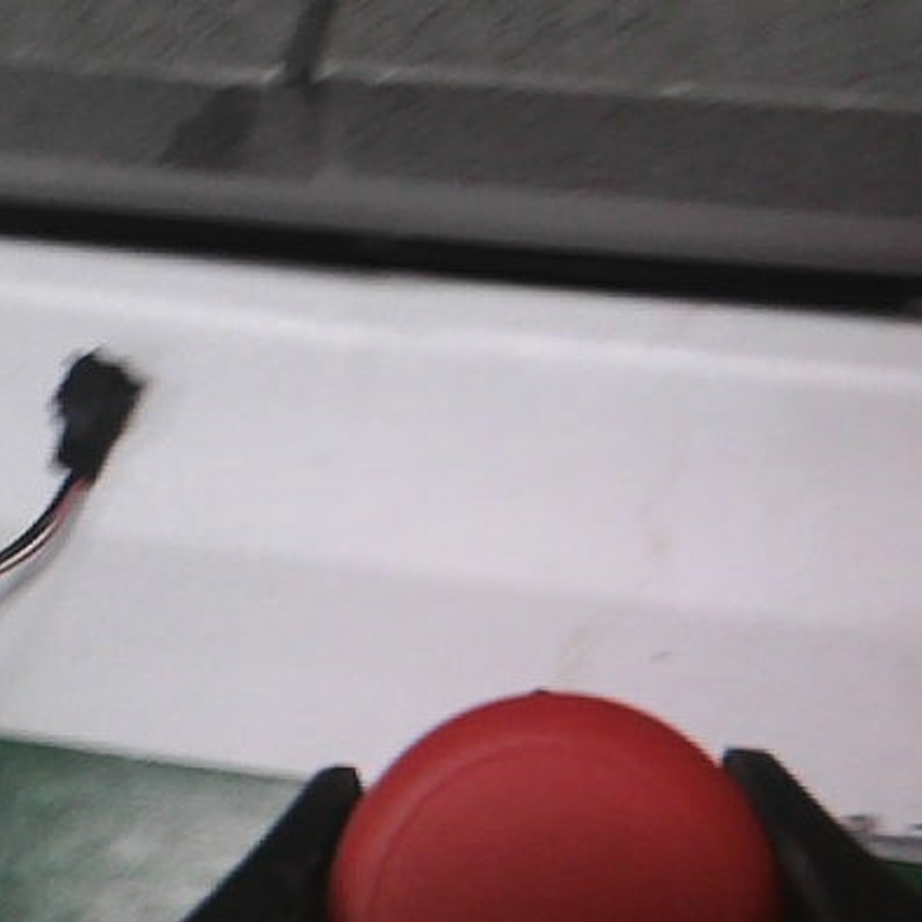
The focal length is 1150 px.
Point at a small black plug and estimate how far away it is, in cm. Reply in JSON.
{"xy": [97, 398], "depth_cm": 37.0}
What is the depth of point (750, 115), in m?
0.28
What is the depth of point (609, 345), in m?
0.37
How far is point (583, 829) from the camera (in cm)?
8.8
